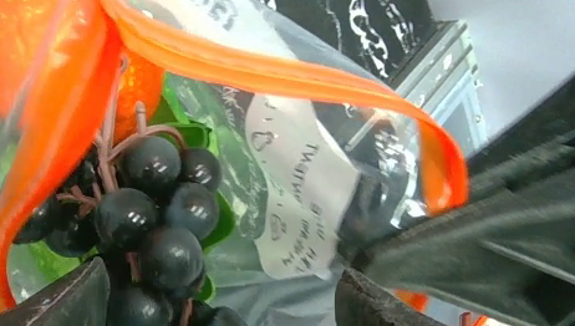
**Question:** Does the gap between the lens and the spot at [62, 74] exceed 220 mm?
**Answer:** No

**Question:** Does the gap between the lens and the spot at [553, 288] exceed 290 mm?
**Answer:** No

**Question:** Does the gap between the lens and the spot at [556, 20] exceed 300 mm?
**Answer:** Yes

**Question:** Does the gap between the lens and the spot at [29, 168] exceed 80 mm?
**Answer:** Yes

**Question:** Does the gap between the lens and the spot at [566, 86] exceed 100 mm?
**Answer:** Yes

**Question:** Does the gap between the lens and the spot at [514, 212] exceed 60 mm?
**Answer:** Yes

